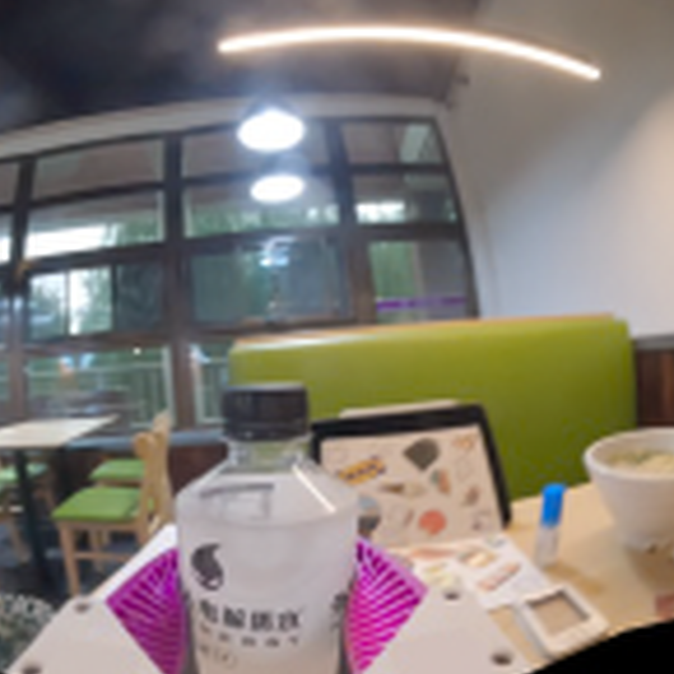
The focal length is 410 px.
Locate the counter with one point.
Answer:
(657, 569)

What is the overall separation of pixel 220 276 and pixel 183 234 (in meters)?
0.355

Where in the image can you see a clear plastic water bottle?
(262, 569)

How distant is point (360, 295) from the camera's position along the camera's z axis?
241.5cm

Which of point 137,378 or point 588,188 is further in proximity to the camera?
point 137,378

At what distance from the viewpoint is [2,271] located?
198.0 centimetres

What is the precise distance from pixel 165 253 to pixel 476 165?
74.92 inches

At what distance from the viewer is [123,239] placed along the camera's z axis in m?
2.225

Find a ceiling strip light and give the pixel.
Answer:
[402,34]

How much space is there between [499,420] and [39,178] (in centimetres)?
296.6

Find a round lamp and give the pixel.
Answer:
(271,132)

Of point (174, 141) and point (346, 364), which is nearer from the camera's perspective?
point (346, 364)

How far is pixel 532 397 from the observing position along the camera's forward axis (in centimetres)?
102.4

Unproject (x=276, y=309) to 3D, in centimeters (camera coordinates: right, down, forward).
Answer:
(-35.3, -16.9, 238.9)

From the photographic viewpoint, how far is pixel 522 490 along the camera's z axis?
99.2 cm

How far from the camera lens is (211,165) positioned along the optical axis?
2347 mm

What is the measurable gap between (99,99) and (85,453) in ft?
7.262

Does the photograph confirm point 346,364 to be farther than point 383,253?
No

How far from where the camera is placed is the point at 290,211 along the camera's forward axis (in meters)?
2.418

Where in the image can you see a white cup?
[653, 481]

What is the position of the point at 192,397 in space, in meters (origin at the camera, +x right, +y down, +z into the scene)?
(-0.849, 0.352, 2.282)

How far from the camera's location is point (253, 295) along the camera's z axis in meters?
2.372
